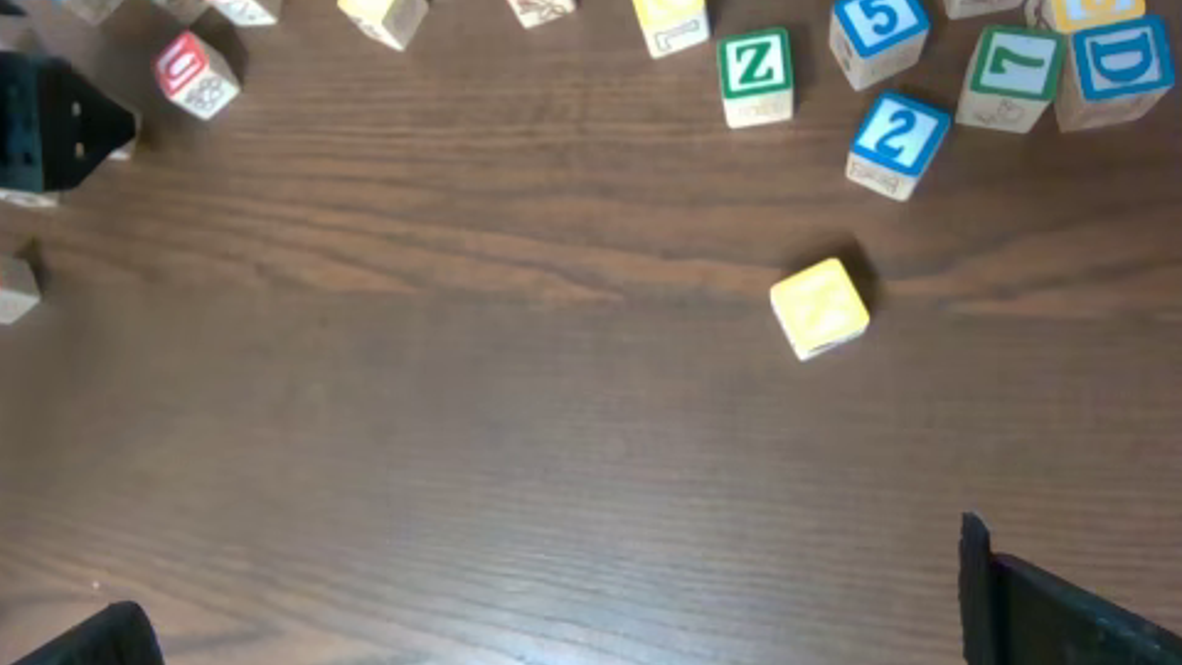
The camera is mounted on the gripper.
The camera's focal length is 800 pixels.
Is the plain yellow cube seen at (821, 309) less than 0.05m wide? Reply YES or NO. YES
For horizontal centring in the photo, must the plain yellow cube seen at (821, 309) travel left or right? left
